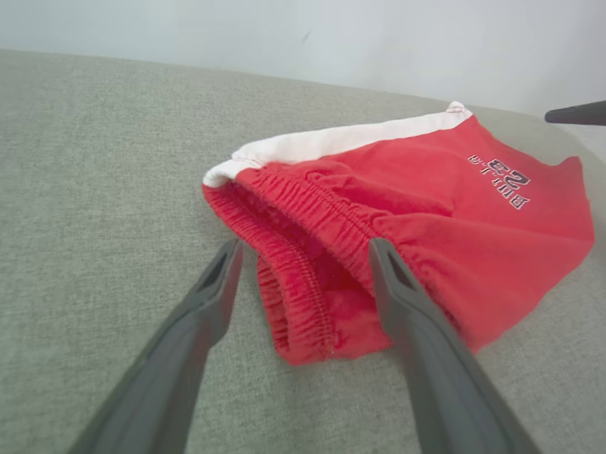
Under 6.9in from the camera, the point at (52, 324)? Yes.
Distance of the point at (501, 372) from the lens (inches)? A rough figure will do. Depth: 6in.
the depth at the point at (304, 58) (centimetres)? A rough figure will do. Its depth is about 47cm.
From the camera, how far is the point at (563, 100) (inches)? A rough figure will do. About 28in.
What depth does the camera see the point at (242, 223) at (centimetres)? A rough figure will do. I'd estimate 14cm.
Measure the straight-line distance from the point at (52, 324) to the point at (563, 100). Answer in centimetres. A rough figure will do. About 97cm, straight-line.
